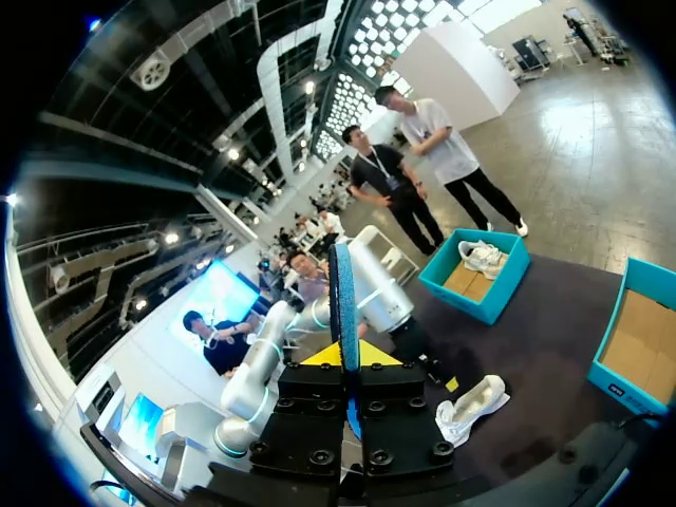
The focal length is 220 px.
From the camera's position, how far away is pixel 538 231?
4.892 ft

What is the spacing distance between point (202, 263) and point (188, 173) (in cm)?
264.3

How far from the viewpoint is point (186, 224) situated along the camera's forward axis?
15.481ft

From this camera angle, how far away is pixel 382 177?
1.963 meters

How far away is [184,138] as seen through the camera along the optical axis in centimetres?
295.3

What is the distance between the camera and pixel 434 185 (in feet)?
12.903

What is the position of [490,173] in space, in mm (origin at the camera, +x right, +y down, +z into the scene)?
(2058, -1284, 2684)

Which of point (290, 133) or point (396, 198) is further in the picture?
point (290, 133)

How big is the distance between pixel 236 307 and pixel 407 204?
2082 millimetres

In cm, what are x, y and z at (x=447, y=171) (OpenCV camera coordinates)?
(76.6, -71.4, 158.9)

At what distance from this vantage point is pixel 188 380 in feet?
7.104

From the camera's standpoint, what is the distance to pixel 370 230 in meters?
2.483

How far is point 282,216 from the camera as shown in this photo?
652.1 cm

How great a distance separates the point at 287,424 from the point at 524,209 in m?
2.574

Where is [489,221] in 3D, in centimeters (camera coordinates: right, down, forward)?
(152.5, -42.8, 212.3)

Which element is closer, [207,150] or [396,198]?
[396,198]

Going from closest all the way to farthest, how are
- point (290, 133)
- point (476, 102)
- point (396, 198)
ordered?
1. point (396, 198)
2. point (476, 102)
3. point (290, 133)

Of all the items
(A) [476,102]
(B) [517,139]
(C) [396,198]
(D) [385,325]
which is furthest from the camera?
(A) [476,102]

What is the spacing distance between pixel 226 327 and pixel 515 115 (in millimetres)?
6343

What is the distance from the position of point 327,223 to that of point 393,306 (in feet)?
14.836

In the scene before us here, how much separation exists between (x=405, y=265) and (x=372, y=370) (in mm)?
2340

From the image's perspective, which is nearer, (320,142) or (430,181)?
(430,181)

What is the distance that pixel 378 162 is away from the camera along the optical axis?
190.6cm
